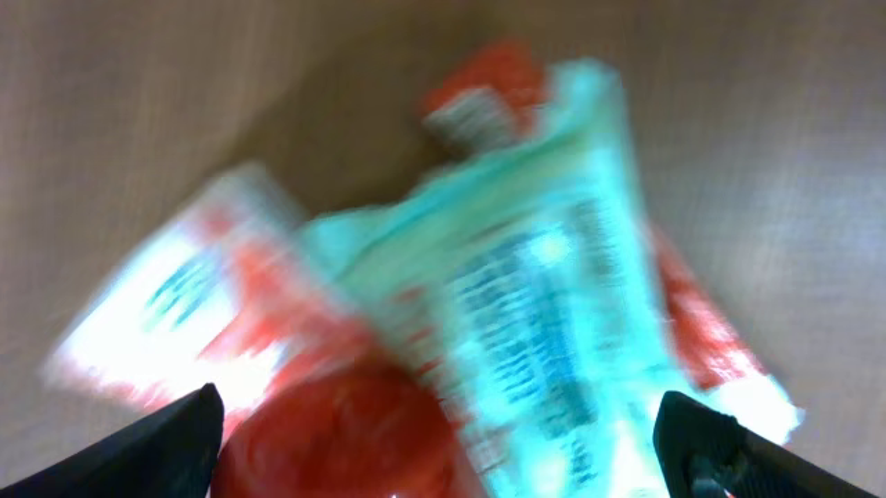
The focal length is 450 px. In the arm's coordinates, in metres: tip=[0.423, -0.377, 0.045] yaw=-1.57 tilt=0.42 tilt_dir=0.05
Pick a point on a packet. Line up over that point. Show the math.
Packet: pixel (213, 310)
Going straight down, the gripper lands at: (442, 356)
Gap right in the picture ≈ -0.071 m
Gap up in the picture ≈ 0.014 m
Picture right, in the arm's axes = (cos(yaw), sin(yaw)) = (cos(-1.57), sin(-1.57)) = (0.001, -1.000)
Picture up, in the arm's axes = (-sin(yaw), cos(yaw)) = (1.000, 0.001)
Move = gap right × picture right + gap up × picture up = -0.071 × (0.001, -1.000) + 0.014 × (1.000, 0.001) = (0.014, 0.071) m
Goal = tip + move = (0.423, -0.377) + (0.014, 0.071) = (0.437, -0.306) m
Distance to move = √(0.014² + 0.071²) = 0.072 m
Lined up before the move (within 0.02 m)? 0.072 ≥ 0.02, so no
